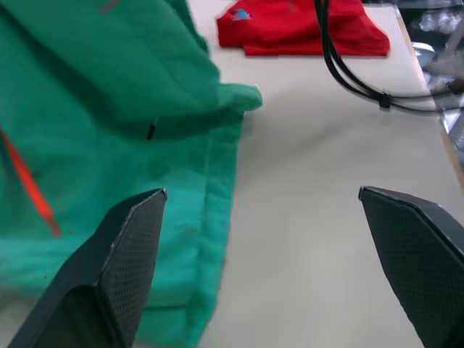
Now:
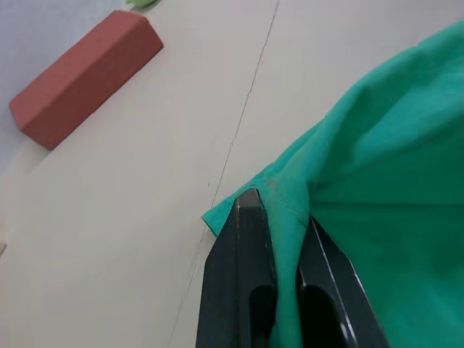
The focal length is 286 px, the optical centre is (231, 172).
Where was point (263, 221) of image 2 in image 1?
on the gripper
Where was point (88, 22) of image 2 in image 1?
out of view
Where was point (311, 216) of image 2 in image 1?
on the gripper
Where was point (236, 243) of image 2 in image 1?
on the gripper
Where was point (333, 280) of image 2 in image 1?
on the gripper
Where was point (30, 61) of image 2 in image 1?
out of view
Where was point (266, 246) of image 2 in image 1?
on the gripper
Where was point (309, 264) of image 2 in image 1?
on the gripper
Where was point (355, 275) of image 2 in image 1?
on the gripper
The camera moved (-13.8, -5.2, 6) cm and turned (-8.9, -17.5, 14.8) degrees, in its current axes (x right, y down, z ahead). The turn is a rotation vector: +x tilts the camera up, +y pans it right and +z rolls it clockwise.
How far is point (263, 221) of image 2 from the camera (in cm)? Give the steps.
In image 1: it moves with the camera, so can't triangulate
Depth by eye ≈ 6.8 cm
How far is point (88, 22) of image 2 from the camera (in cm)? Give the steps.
In image 1: out of view, so can't triangulate
Depth by eye ≈ 52.5 cm
